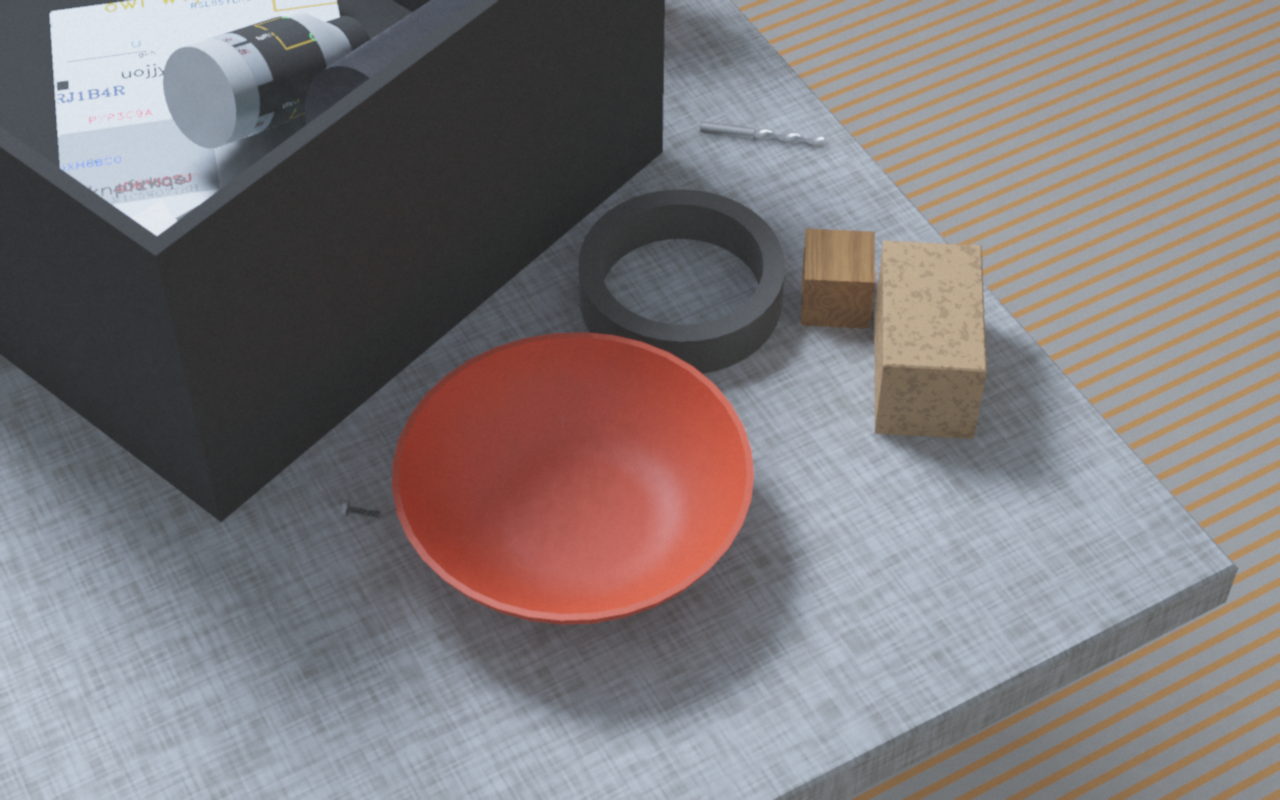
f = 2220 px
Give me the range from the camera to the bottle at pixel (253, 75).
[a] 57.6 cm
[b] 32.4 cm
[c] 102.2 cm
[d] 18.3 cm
[c]
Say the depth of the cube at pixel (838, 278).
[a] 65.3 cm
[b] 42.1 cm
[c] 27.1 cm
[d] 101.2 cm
[d]
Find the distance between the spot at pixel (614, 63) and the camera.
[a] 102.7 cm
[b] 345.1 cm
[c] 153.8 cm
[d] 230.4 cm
[a]
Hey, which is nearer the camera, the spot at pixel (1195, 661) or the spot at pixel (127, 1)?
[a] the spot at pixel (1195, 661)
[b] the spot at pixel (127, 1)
[b]
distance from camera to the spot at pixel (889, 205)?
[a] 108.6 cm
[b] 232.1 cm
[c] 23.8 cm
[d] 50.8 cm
[a]
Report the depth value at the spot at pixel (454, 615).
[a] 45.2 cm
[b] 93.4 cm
[b]
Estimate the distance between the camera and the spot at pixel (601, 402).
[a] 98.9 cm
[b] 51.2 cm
[a]
